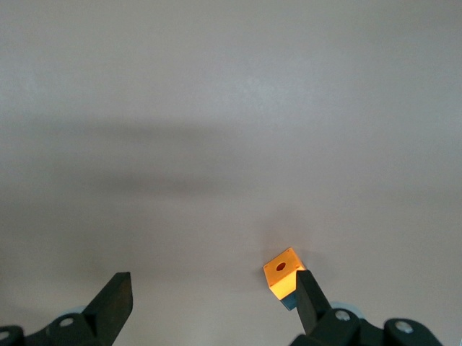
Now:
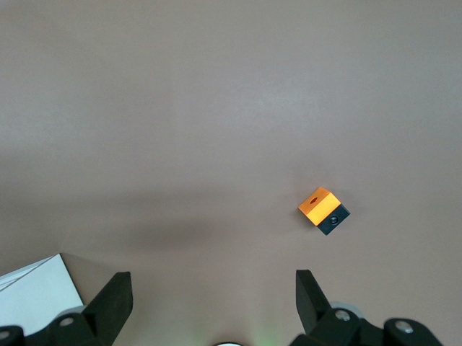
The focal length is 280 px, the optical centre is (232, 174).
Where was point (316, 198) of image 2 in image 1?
[284, 265]
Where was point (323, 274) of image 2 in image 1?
[280, 336]
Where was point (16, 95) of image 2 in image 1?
out of view
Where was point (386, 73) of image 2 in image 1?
[386, 129]
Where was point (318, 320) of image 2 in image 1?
on the gripper
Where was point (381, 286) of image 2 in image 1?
out of view
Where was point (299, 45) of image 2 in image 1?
[290, 82]
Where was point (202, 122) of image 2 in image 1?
[160, 159]
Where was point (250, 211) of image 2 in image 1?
[208, 266]
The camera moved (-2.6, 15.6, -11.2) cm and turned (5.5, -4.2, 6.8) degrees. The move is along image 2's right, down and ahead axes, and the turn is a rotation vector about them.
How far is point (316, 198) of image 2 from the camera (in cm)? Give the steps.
Same point in image 1: (284, 265)
Lens distortion: small
Corrected for the turn = (284, 265) rotated by (-5.5, 4.2, -6.8) degrees = (321, 289)
Shift in y = 289 - 198 = 91 px
Pixels from centre = 289 - 174 = 115 px
Depth = (focal length * move down - pixels from centre * move ahead) / shift = (280 * 15.6 - 115 * (-11.2)) / 91 = (4368 - (-1288)) / 91 = 5656 / 91 = 62.2 cm
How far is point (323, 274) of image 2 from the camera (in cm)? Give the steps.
Same point in image 1: (280, 336)
Lens distortion: small
Corrected for the turn = (280, 336) rotated by (-5.5, 4.2, -6.8) degrees = (327, 369)
Shift in y = 369 - 274 = 95 px
Pixels from centre = 369 - 174 = 195 px
Depth = (focal length * move down - pixels from centre * move ahead) / shift = (280 * 15.6 - 195 * (-11.2)) / 95 = (4368 - (-2184)) / 95 = 6552 / 95 = 69.0 cm
